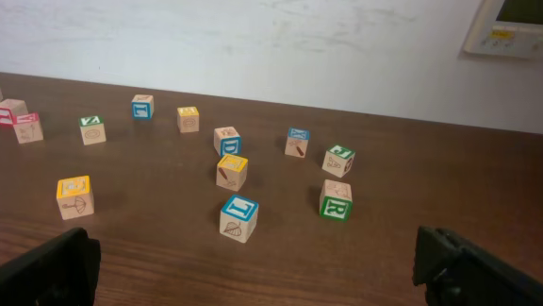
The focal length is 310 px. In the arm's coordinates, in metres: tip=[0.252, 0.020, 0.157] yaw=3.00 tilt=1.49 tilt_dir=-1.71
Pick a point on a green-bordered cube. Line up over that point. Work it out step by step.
Green-bordered cube: pixel (340, 155)
Where the gripper would land: below the image
Offset right in the image ≈ 0.144 m
Offset up in the image ≈ 0.289 m
Image right, in the arm's axes = (cos(yaw), sin(yaw)) = (cos(3.00), sin(3.00)) = (-0.990, 0.141)
Image up, in the arm's axes = (-sin(yaw), cos(yaw)) = (-0.141, -0.990)
Move = offset right × image right + offset up × image up = 0.144 × (-0.990, 0.141) + 0.289 × (-0.141, -0.990) = (-0.183, -0.266) m
Target = tip + move = (0.252, 0.020) + (-0.183, -0.266) = (0.069, -0.246) m
Distance to move = √((-0.183)² + (-0.266)²) = 0.323 m
Lined up before moving (within 0.02 m)? 0.323 ≥ 0.02, so no
